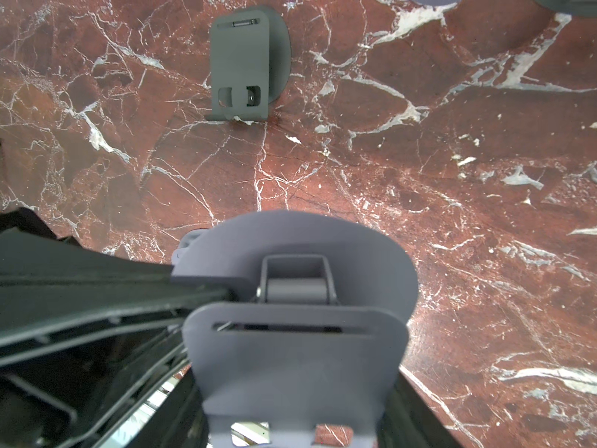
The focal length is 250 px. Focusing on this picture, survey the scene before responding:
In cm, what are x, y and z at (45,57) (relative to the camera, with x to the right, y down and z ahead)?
(-31.6, -19.3, 30.1)

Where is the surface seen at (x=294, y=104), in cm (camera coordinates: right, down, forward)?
(-0.4, -10.2, 23.0)

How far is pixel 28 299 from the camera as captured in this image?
65 millimetres

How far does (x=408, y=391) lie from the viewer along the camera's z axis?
0.077 metres

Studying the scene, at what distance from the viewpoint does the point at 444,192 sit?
210mm

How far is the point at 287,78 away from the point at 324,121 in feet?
0.163

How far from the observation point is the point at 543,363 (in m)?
0.209

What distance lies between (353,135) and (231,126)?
0.121 metres

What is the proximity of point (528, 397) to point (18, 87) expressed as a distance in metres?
0.649

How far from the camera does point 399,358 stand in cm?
7.1

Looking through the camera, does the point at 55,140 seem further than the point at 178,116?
Yes

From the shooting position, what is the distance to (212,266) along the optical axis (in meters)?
0.075

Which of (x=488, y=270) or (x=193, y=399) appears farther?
(x=488, y=270)

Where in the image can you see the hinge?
(295, 289)

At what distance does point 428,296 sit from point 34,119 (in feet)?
1.667

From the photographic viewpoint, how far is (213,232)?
2.77 inches

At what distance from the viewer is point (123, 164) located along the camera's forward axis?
0.958 feet

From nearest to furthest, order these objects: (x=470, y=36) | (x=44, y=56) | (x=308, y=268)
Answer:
(x=308, y=268) < (x=470, y=36) < (x=44, y=56)

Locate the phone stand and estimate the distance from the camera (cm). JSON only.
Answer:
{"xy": [295, 349], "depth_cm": 6.9}
